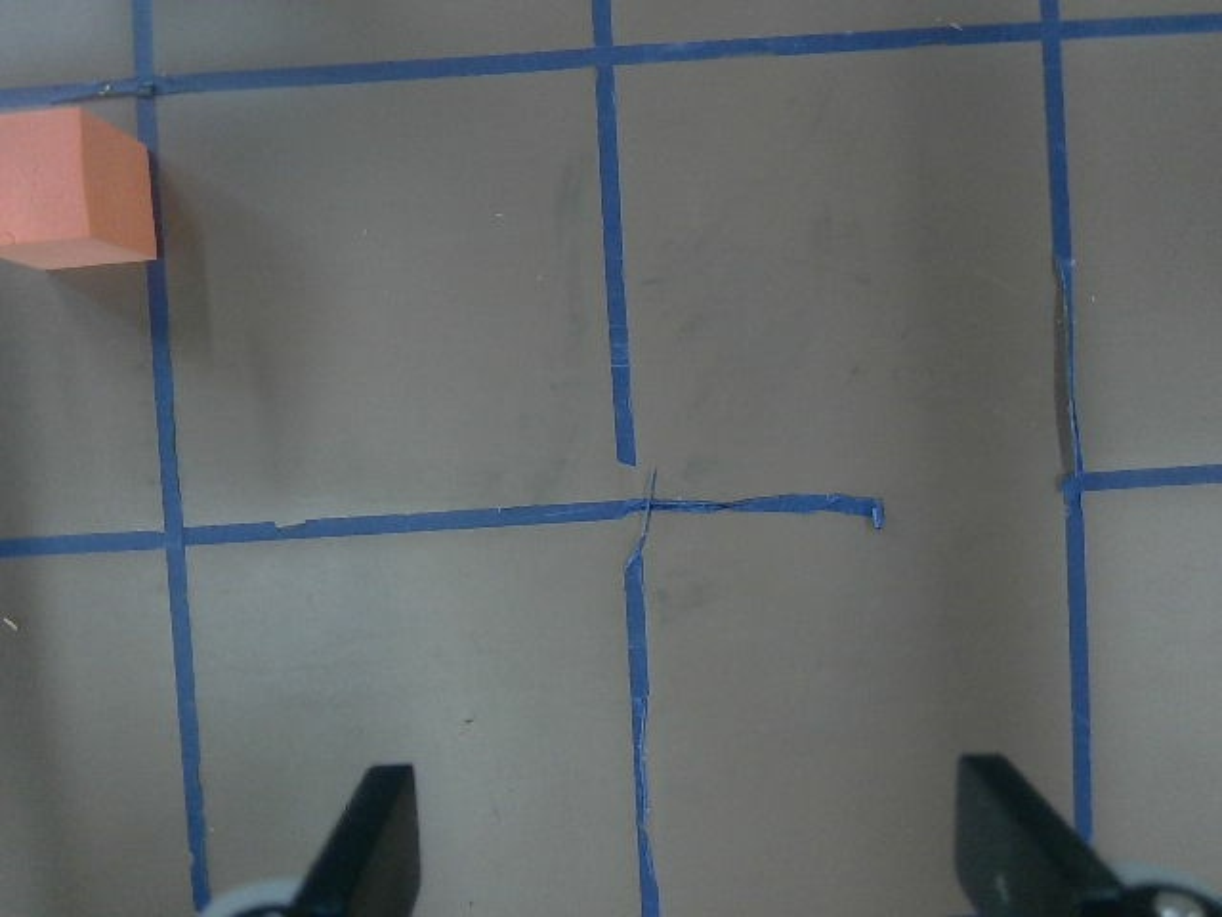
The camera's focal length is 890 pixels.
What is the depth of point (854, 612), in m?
0.478
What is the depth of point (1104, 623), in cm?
47.8
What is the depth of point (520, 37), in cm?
46.7
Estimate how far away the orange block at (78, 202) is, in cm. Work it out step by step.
Actual size ~ 7.9 cm
Edges: (78, 109), (78, 266)
Apparent size = 266 - 109 = 157 px
Depth = focal length * actual size / apparent size = 890 * 7.9 / 157 = 44.8 cm
